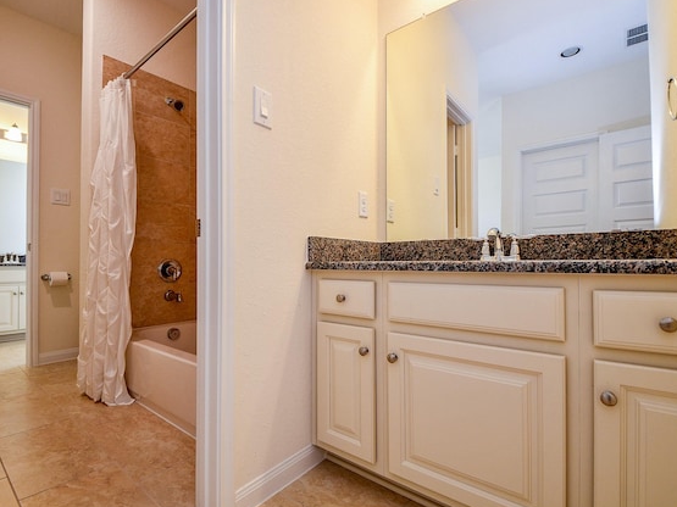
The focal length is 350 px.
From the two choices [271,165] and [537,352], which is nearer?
[537,352]

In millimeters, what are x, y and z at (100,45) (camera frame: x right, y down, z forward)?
(-1534, -1338, 2165)

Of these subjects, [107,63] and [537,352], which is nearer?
[537,352]

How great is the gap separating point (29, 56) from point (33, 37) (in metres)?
0.18

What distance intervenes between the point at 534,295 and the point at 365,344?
0.54m

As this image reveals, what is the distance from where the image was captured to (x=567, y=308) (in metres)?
0.87

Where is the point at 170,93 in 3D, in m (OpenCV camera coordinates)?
(-1.24, -1.18, 2.50)

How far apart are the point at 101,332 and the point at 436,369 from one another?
188 cm

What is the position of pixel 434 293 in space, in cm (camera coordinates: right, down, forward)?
(29, 12, 106)

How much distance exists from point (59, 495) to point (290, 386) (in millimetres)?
860

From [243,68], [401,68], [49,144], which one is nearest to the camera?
[243,68]

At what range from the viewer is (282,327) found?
1242mm

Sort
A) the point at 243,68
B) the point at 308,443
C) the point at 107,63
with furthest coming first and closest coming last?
the point at 107,63, the point at 308,443, the point at 243,68

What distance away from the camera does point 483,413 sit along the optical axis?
0.96m

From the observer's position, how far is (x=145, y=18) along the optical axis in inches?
95.4

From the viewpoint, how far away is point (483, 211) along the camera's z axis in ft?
5.05

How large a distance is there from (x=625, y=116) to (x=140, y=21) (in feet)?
9.49

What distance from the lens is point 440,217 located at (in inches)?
64.8

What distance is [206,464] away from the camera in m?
1.05

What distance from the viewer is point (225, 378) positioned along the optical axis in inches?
41.0

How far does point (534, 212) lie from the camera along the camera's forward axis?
4.64 ft

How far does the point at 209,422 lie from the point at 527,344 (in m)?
0.94
